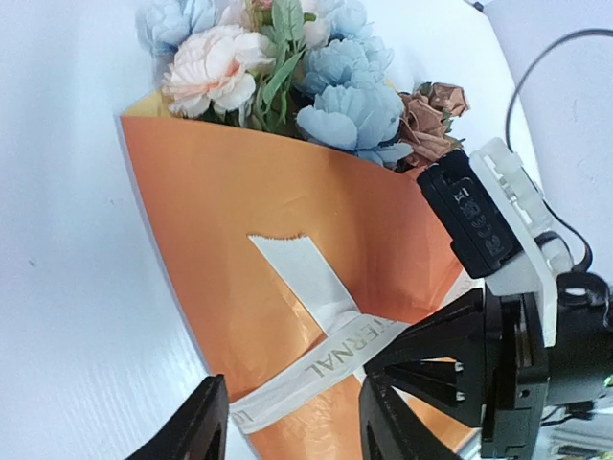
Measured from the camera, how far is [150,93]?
0.625 ft

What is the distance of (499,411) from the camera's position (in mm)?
102

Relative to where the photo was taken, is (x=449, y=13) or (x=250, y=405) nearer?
(x=250, y=405)

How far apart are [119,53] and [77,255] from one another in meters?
0.137

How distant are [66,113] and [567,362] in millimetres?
302

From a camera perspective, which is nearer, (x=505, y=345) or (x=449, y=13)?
(x=505, y=345)

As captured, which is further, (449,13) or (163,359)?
(449,13)

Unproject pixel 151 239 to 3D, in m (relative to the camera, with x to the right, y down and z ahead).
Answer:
(-0.088, 0.009, 0.183)

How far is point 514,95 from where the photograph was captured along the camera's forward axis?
1.710ft

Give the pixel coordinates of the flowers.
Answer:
(331, 81)

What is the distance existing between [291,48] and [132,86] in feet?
0.351

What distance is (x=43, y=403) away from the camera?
133 millimetres

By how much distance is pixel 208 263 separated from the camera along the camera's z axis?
0.525 feet

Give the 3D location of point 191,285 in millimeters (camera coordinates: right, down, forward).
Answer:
(-57, 32, 165)

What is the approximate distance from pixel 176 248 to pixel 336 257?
8.6 cm

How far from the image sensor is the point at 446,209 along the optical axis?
0.121 metres

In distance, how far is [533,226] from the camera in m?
0.111

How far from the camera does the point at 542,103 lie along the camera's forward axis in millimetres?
514
